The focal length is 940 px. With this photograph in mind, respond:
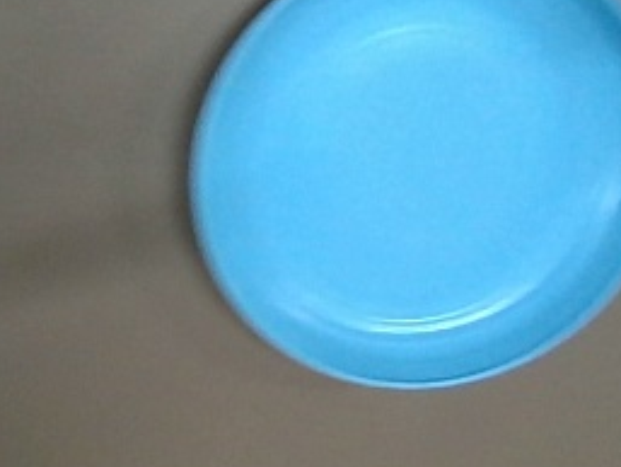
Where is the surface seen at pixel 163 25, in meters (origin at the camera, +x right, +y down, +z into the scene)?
(-0.060, -0.085, 0.375)

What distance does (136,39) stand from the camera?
0.375m

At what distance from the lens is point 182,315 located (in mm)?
423

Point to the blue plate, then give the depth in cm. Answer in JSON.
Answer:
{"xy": [433, 160], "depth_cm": 41.2}

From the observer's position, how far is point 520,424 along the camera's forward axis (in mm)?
472

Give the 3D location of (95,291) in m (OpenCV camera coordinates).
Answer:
(-0.096, 0.026, 0.411)

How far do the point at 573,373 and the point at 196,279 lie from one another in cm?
18.6

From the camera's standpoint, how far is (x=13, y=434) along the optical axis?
430mm

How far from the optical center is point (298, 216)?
40.9cm

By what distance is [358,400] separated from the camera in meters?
0.453

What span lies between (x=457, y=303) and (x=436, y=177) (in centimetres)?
6.0

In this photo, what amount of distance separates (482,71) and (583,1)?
48mm

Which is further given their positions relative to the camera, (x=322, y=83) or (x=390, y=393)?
(x=390, y=393)

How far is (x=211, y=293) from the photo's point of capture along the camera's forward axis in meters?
0.421

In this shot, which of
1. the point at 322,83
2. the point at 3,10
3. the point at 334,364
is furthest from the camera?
the point at 334,364

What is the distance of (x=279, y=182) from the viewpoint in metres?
0.402

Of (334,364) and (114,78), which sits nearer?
(114,78)

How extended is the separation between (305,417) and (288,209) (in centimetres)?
10.7
